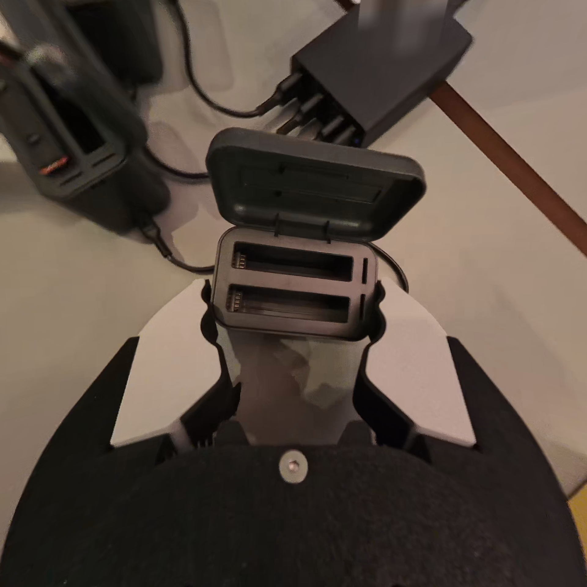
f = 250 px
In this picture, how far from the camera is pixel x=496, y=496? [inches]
Estimated at 1.9in.
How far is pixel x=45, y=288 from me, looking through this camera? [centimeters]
That's 15.9cm.
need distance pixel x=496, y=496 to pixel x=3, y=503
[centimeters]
Just about 24.6cm.
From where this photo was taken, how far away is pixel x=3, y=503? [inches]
Looks like 5.7in.
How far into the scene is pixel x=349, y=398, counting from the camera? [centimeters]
It's roughly 15.9cm from the lens.
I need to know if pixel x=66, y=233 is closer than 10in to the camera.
yes
